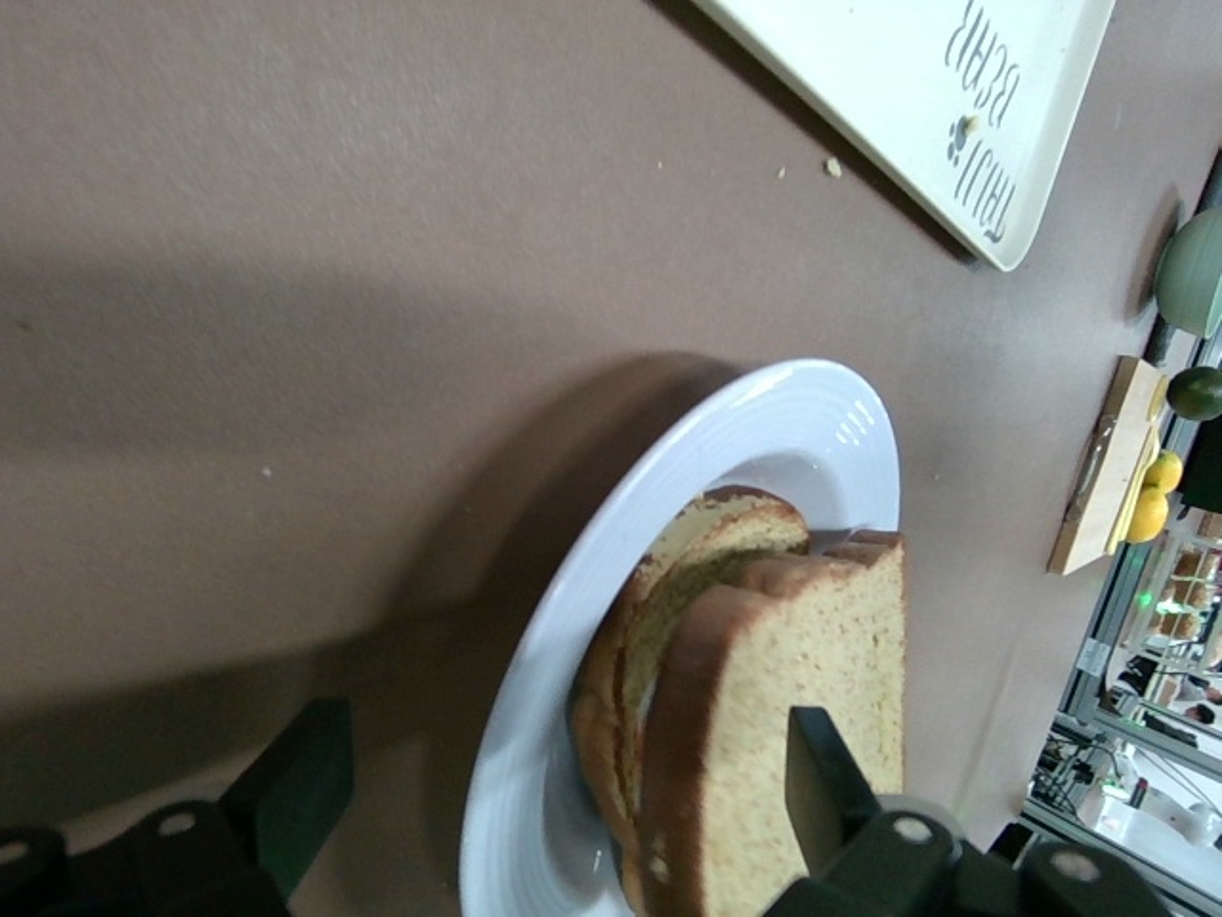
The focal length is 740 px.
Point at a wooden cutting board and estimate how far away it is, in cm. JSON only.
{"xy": [1121, 447], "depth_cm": 81.0}
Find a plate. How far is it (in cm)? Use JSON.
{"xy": [799, 428], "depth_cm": 22.9}
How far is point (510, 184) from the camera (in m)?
0.165
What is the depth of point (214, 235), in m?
0.125
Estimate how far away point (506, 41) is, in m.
0.154
